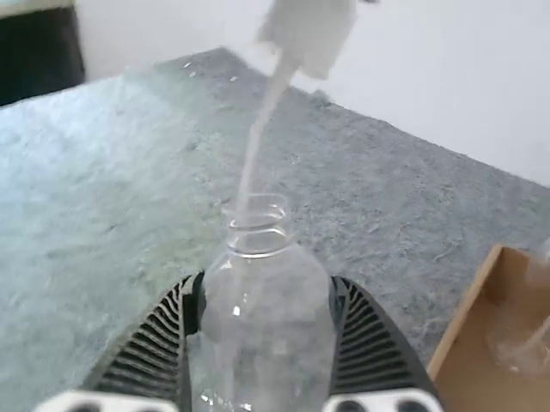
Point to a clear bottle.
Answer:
(262,323)

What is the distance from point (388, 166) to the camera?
0.419m

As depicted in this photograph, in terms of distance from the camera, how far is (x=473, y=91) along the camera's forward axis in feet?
1.360

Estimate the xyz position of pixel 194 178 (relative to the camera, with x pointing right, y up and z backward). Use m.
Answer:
(-0.079, 0.026, -0.400)

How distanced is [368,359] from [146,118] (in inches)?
18.12

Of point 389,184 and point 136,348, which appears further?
point 389,184

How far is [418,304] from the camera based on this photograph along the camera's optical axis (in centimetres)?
29.1

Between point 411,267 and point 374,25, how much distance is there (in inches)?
11.79

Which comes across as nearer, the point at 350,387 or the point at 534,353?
the point at 350,387

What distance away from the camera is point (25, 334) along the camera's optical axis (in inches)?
10.80

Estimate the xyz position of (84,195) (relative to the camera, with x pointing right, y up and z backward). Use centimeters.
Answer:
(-18.4, 0.9, -38.4)

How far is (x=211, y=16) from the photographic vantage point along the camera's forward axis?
1.976 ft

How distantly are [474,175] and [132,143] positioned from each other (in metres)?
0.371

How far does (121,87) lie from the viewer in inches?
21.56

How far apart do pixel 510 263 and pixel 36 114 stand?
53.9 cm

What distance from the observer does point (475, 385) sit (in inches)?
9.49

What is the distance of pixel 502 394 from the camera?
236 mm

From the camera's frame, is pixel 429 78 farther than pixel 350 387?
Yes
